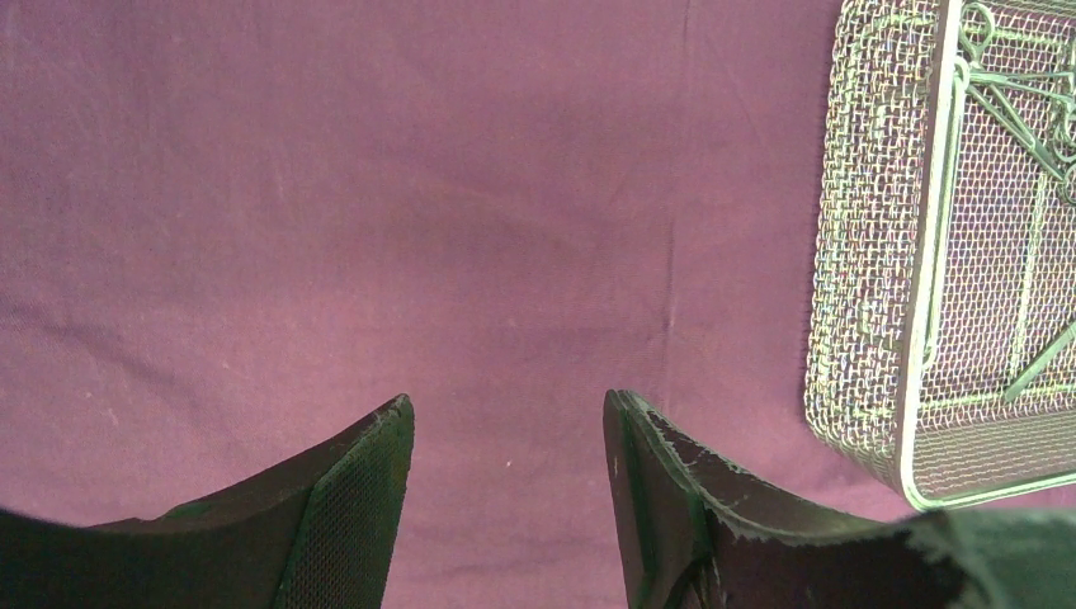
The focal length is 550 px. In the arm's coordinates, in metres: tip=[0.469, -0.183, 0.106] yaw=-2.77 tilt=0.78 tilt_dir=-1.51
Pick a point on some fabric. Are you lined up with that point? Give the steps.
Fabric: at (461, 203)
Where the gripper would land if lowered vertically: (464, 345)
Gap right in the image ≈ -0.002 m
Gap up in the image ≈ 0.059 m
Image right, in the arm's axes = (cos(yaw), sin(yaw)) = (cos(-2.77), sin(-2.77)) = (-0.932, -0.363)
Image up, in the arm's axes = (-sin(yaw), cos(yaw)) = (0.363, -0.932)
Move = gap right · image right + gap up · image up = -0.002 · (-0.932, -0.363) + 0.059 · (0.363, -0.932) = (0.023, -0.054) m
Goal = tip + move = (0.469, -0.183) + (0.023, -0.054) = (0.492, -0.237) m
Distance to move = √(0.023² + (-0.054)²) = 0.059 m
Lined up (within 0.02 m)? 0.059 ≥ 0.02, so no
